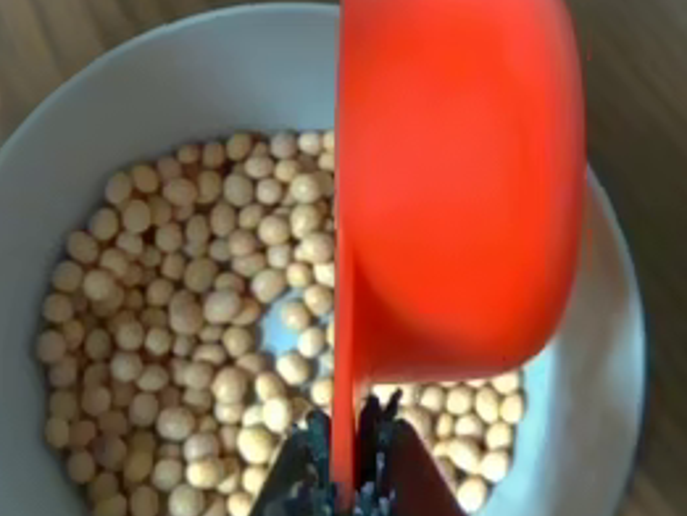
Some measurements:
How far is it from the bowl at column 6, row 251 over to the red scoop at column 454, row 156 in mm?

101

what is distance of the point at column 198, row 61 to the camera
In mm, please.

164

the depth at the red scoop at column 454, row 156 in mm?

93

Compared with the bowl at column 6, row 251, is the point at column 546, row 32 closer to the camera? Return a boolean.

True

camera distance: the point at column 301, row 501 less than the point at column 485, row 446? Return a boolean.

True

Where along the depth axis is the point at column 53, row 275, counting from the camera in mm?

173

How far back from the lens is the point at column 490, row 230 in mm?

94

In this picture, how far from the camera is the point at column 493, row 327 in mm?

97

